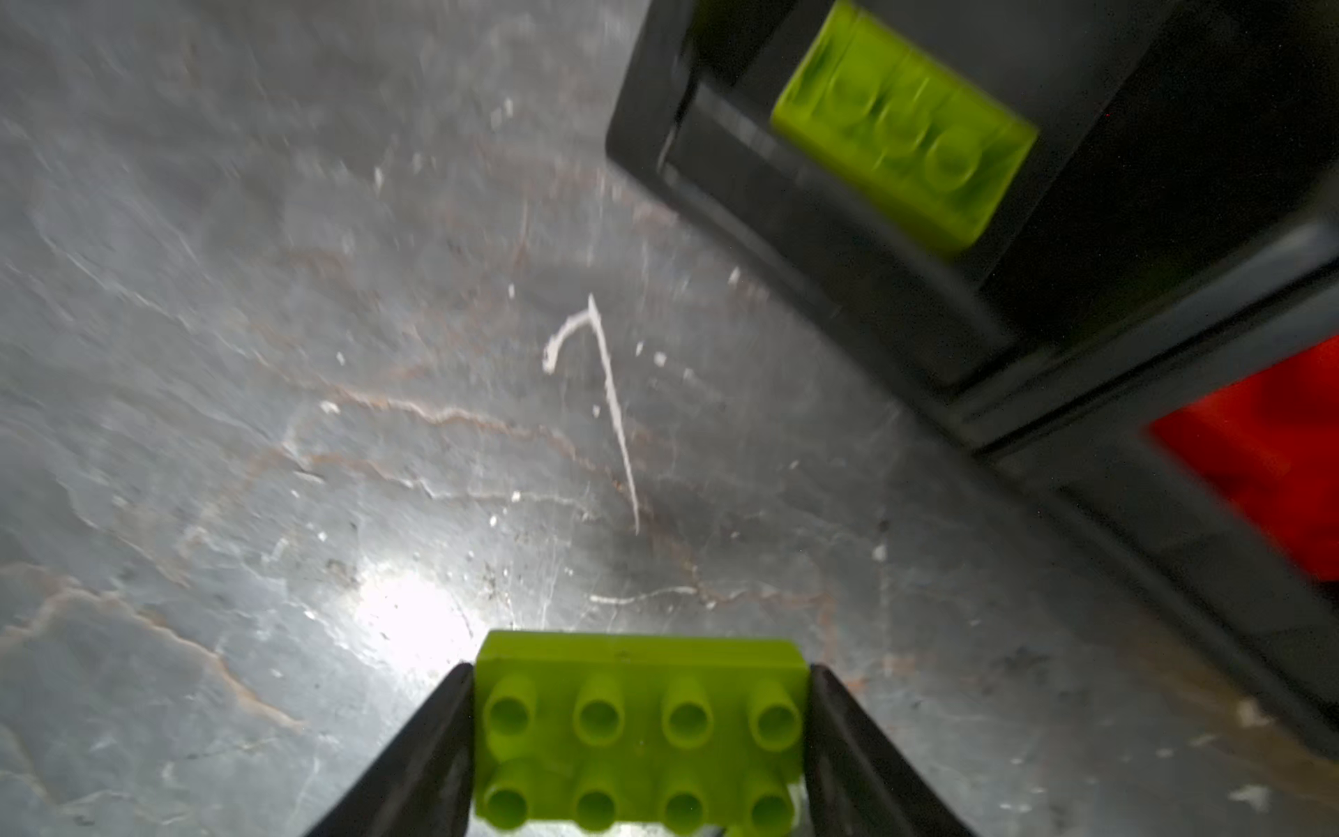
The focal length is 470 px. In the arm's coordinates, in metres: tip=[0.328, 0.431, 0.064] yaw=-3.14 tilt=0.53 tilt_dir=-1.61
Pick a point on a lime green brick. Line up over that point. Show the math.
Lime green brick: at (638, 725)
Where the gripper would land: (635, 686)
Gap right in the picture ≈ 0.000 m
Gap up in the picture ≈ -0.002 m
Picture right, in the arm's axes = (cos(yaw), sin(yaw)) = (cos(-3.14), sin(-3.14)) = (-1.000, -0.002)
Picture up, in the arm's axes = (-sin(yaw), cos(yaw)) = (0.002, -1.000)
Move = gap right × picture right + gap up × picture up = 0.000 × (-1.000, -0.002) + (-0.002) × (0.002, -1.000) = (0.000, 0.002) m
Goal = tip + move = (0.328, 0.431) + (0.000, 0.002) = (0.328, 0.433) m
Distance to move = √(0.000² + 0.002²) = 0.002 m
Lined up before the move (within 0.02 m)? 0.002 < 0.02, so yes
